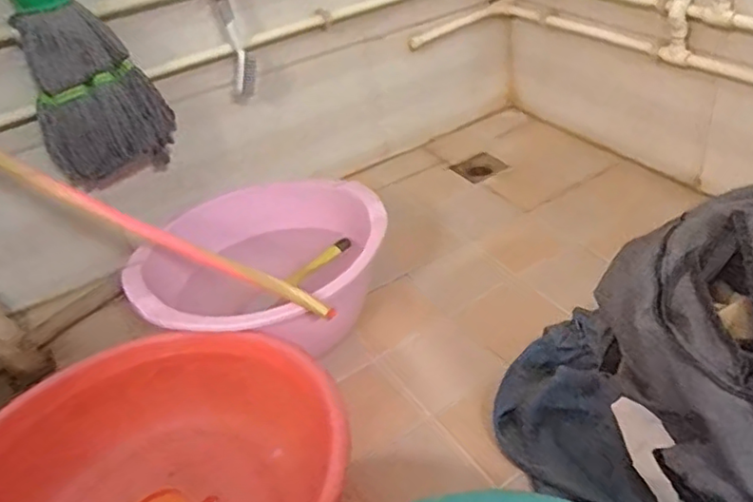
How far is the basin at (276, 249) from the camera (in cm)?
99.2
